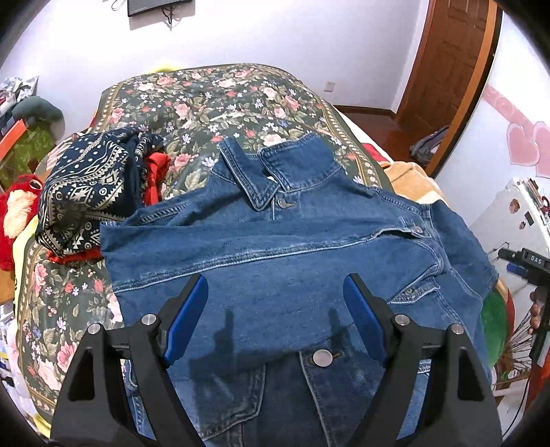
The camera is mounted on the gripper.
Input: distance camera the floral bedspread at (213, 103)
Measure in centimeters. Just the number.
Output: 45.1
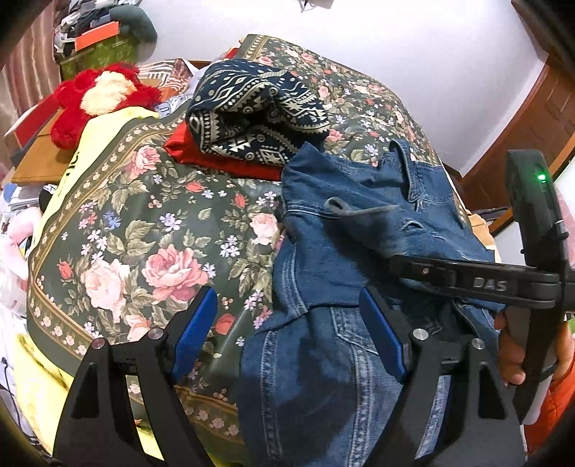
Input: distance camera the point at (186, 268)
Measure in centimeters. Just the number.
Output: 18.7
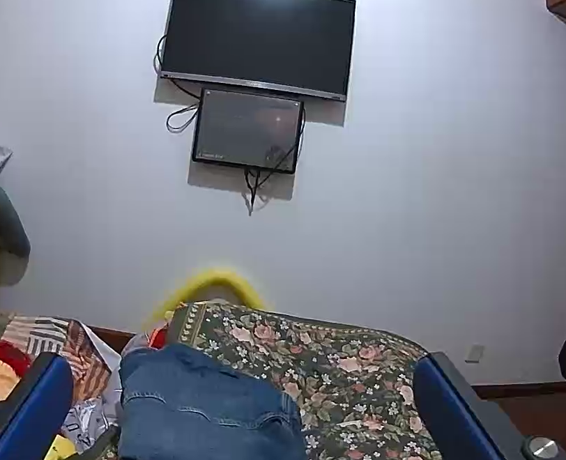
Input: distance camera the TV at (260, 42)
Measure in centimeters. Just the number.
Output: 147.0
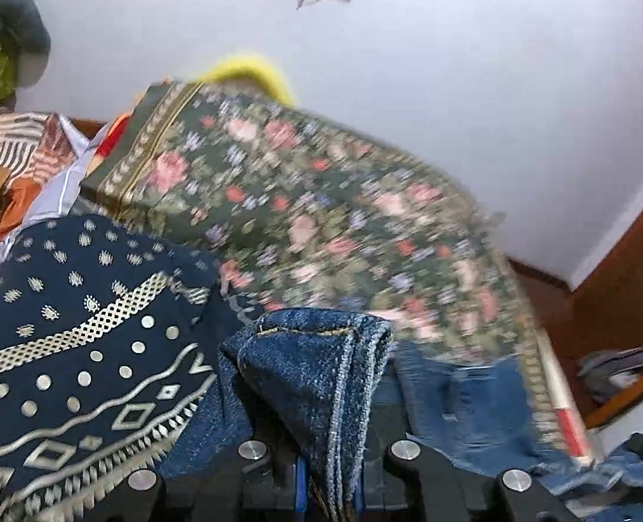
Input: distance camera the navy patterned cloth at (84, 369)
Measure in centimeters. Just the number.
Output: 14.8
